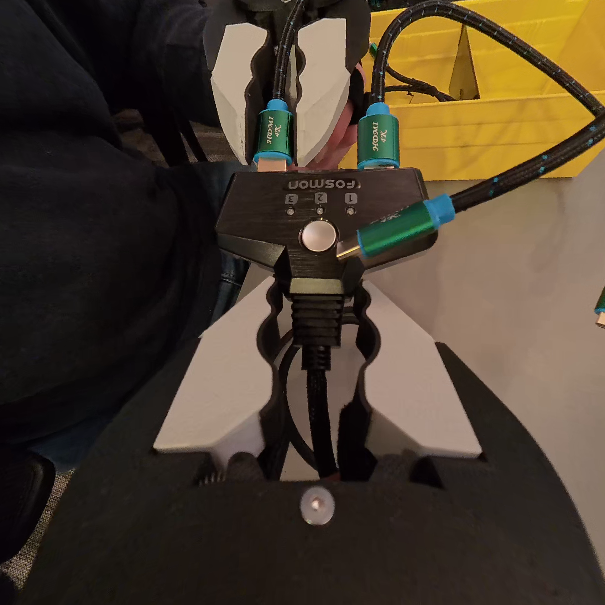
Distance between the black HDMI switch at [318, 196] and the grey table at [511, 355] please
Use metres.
approx. 0.245 metres

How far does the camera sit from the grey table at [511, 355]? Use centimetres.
approx. 25.4 centimetres

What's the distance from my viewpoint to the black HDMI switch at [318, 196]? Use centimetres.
approx. 12.6 centimetres

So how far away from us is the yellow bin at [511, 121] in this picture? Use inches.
approx. 11.0 inches

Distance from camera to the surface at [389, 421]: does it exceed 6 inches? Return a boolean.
false

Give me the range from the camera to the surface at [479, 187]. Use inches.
approx. 3.6 inches

